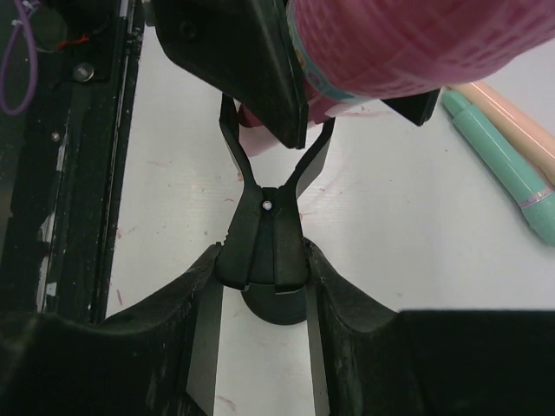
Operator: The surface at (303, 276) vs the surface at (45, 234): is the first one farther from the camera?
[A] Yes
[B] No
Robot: B
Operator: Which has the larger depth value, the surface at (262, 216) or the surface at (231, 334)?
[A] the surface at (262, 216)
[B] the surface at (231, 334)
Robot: B
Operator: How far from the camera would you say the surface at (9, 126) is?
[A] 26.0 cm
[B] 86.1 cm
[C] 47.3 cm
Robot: C
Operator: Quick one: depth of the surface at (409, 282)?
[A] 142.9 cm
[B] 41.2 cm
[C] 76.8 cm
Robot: B
